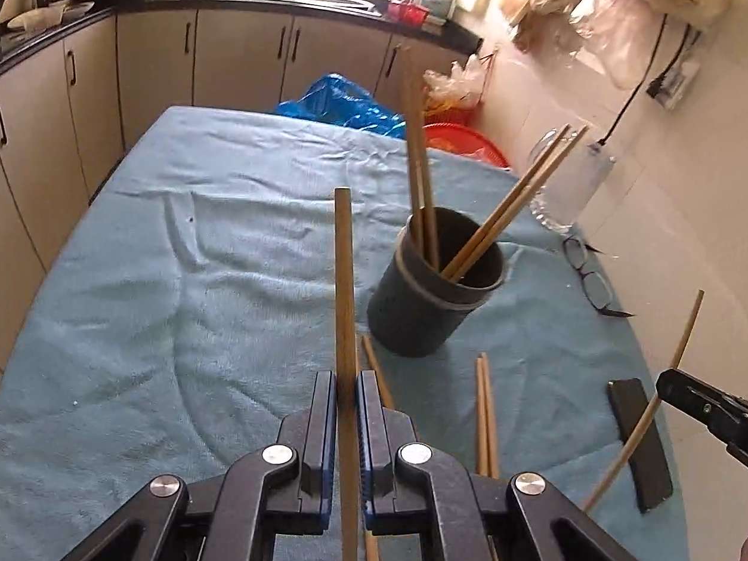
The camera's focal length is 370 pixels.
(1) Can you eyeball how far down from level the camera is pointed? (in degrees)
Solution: 46°
